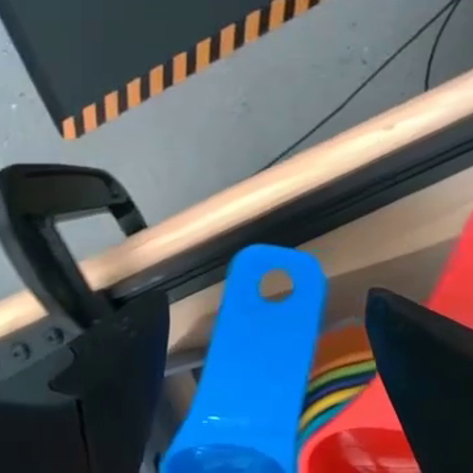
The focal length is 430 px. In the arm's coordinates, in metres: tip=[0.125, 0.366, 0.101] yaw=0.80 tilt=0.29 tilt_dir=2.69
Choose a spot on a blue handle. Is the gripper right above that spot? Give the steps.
Blue handle: pixel (235, 438)
Spot straight below the gripper: (272, 297)
Error right in the image ≈ -0.011 m
Error up in the image ≈ -0.042 m
Image right, in the arm's axes = (cos(yaw), sin(yaw)) = (cos(0.80), sin(0.80)) = (0.697, 0.717)
Image up, in the arm's axes = (-sin(yaw), cos(yaw)) = (-0.717, 0.697)
Move = error right · image right + error up · image up = -0.011 · (0.697, 0.717) + (-0.042) · (-0.717, 0.697) = (0.022, -0.037) m
Goal = tip + move = (0.125, 0.366) + (0.022, -0.037) = (0.147, 0.329) m
Distance to move = √(0.022² + (-0.037)²) = 0.043 m
Lined up (within 0.02 m)? 0.043 ≥ 0.02, so no
